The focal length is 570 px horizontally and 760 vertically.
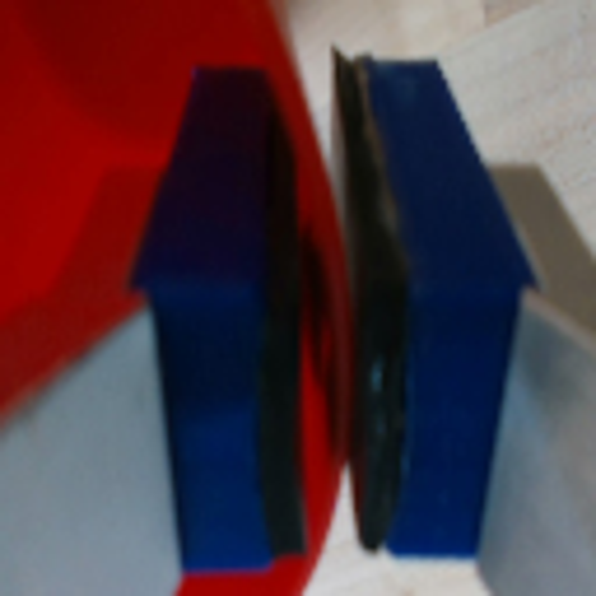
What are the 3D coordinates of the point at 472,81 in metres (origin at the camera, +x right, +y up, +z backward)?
(0.039, 0.036, -0.129)

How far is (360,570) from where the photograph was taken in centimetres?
18.7

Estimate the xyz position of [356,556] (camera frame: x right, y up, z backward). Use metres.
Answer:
(0.018, -0.062, -0.184)

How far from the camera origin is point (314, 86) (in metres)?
0.139

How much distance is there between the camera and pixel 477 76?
0.129 m

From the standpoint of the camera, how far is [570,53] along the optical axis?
0.415 feet

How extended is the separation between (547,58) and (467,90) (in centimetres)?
1.7

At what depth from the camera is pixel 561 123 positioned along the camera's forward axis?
13.1 cm

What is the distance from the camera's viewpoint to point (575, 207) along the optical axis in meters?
0.138

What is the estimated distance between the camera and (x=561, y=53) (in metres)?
0.126

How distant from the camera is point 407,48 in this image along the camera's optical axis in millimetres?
134

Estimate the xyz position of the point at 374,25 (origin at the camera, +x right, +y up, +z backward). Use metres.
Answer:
(0.018, 0.047, -0.134)

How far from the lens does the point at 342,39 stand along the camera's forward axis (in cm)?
13.6
